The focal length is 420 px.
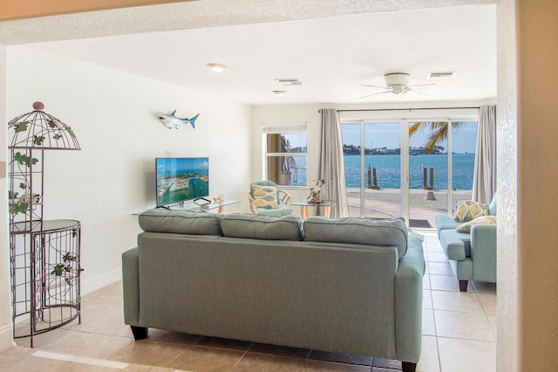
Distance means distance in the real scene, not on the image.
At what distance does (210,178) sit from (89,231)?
97.8 inches

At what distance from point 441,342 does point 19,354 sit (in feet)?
9.19

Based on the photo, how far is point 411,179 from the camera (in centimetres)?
743

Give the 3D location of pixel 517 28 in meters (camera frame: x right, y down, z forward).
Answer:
(0.91, -0.60, 1.58)

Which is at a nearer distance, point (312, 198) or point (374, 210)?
point (312, 198)

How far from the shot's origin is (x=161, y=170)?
488 cm

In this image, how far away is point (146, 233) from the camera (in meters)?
2.85

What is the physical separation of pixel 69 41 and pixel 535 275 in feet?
11.6

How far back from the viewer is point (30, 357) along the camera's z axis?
8.57ft

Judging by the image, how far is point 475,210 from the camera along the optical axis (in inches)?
210

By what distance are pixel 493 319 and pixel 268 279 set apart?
1.96 m

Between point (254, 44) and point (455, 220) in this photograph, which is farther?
point (455, 220)

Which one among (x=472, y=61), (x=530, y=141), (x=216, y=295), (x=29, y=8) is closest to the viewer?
(x=530, y=141)

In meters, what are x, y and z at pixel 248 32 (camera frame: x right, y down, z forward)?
(-0.23, -1.19, 3.22)

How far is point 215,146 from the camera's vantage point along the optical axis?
21.5 feet

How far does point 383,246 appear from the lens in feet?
7.94

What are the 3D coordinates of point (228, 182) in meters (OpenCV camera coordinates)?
(-0.85, -0.07, 7.03)

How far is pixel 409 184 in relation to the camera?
24.2 feet

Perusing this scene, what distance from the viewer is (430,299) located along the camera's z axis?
12.5 ft

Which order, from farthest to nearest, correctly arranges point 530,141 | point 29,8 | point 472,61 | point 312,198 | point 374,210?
point 374,210, point 312,198, point 472,61, point 29,8, point 530,141

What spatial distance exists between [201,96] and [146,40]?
2702mm

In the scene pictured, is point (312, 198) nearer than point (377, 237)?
No

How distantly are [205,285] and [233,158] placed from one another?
4.66m
